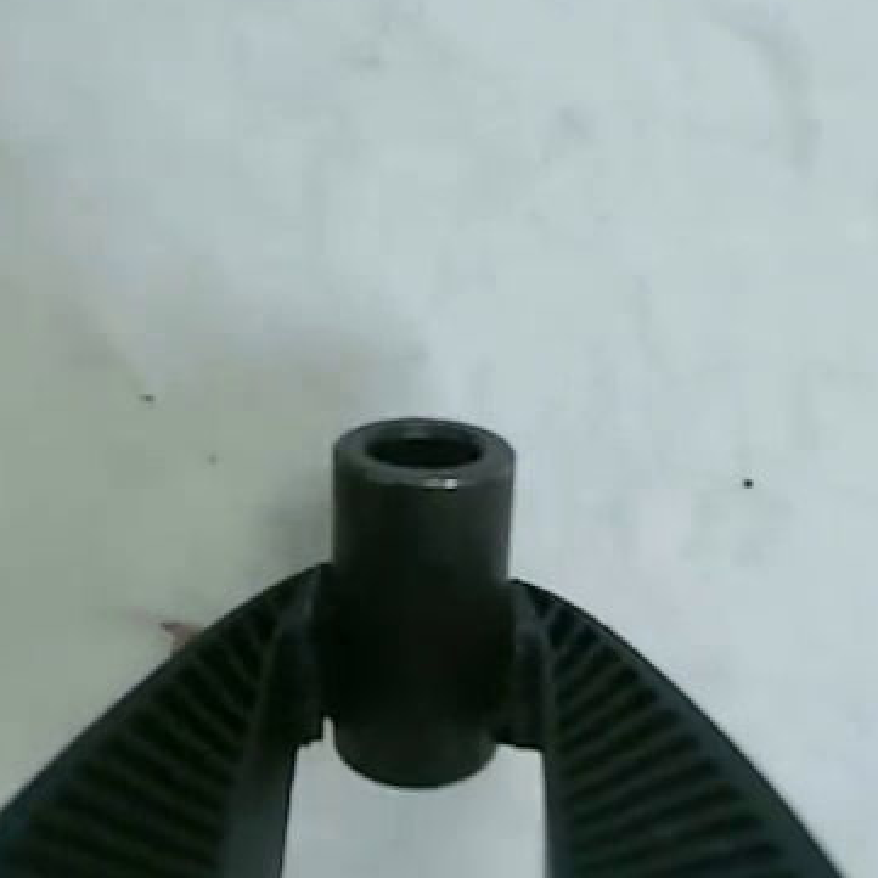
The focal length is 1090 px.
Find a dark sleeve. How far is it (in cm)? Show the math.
Location: (419, 558)
Endpoints: (407, 419), (432, 787)
Apparent size = sqrt((432 - 407)**2 + (787 - 419)**2) = 369 px
Real size ~ 4.0 cm
Depth = focal length * real size / apparent size = 1090 * 4.0 / 369 = 11.8 cm
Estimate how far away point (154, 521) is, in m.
0.14
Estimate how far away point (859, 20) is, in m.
0.12
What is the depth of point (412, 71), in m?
0.13
